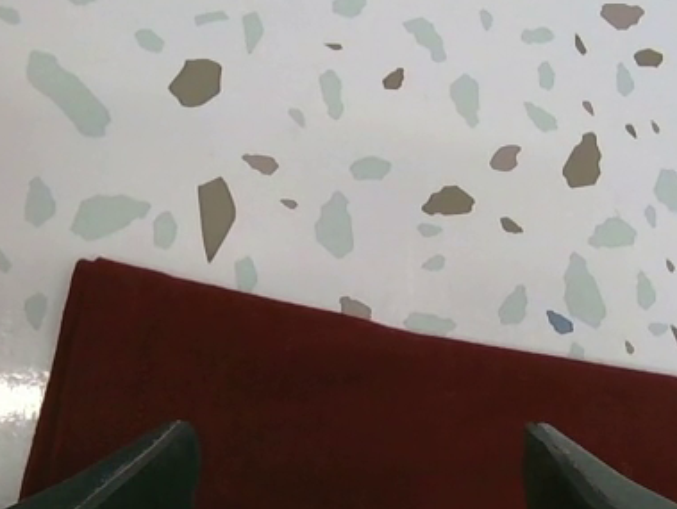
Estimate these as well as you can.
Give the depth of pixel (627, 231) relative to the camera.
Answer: 253 mm or so.
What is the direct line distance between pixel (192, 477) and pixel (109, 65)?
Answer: Looks like 140 mm.
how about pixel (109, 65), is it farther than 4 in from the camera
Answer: yes
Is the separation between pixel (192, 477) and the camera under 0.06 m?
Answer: no
